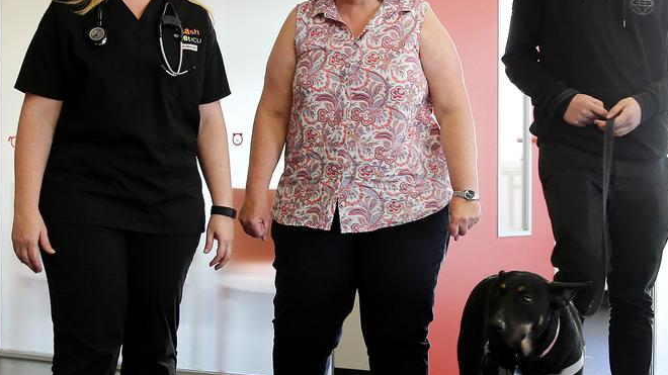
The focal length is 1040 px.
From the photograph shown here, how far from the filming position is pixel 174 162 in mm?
2379

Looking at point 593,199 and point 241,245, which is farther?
point 241,245

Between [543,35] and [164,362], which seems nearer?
[164,362]

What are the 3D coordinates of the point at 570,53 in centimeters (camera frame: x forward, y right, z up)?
(299, 68, 38)

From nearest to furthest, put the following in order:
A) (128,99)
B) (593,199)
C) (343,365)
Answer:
(128,99) → (593,199) → (343,365)

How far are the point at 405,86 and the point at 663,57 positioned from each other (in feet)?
2.83

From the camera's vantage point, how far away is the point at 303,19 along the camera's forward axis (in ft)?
8.86

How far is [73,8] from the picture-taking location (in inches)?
90.6

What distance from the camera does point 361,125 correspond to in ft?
8.49

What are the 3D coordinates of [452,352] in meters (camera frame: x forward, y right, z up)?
(4.40, 0.50, -0.70)

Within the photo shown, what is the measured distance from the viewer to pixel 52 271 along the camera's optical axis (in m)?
2.29

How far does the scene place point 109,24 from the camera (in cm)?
231

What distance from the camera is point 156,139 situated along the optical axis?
2333 millimetres

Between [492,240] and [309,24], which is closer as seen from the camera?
[309,24]

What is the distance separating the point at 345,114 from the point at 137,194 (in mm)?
579

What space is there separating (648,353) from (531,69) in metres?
0.92

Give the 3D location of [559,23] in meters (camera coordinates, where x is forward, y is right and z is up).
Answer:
(3.01, 0.65, 0.47)

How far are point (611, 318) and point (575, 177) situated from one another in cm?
50

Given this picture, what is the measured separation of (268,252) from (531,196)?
1.22 m

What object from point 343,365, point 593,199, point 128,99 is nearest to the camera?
point 128,99

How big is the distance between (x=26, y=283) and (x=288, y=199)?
8.87 feet

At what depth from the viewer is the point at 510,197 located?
4654 millimetres

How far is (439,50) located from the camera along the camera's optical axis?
266 centimetres
